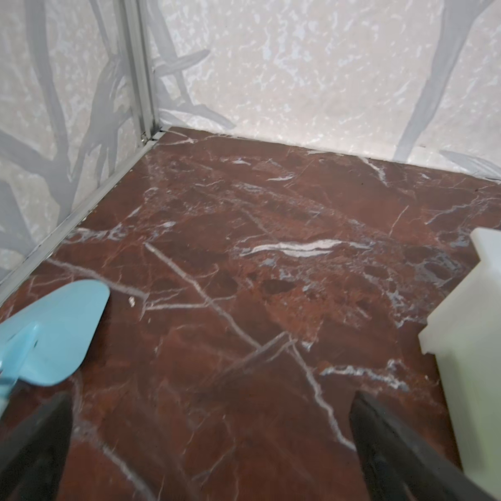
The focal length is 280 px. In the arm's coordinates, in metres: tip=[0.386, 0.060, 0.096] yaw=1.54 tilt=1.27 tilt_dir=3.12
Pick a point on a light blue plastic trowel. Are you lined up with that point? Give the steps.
Light blue plastic trowel: pixel (38, 345)
Where the gripper would land if lowered vertically: (210, 471)
Offset right in the picture ≈ -0.106 m
Offset up in the picture ≈ 0.056 m
Picture right, in the arm's axes = (cos(yaw), sin(yaw)) = (cos(1.54), sin(1.54)) = (0.031, 1.000)
Picture up, in the arm's axes = (-sin(yaw), cos(yaw)) = (-1.000, 0.031)
Move = offset right * picture right + offset up * picture up = -0.106 * (0.031, 1.000) + 0.056 * (-1.000, 0.031) = (-0.059, -0.104) m
Goal = tip + move = (0.386, 0.060) + (-0.059, -0.104) = (0.327, -0.044) m
Length of the move = sqrt((-0.059)^2 + (-0.104)^2) = 0.120 m
Lined up (within 0.02 m)? 0.120 >= 0.02, so no
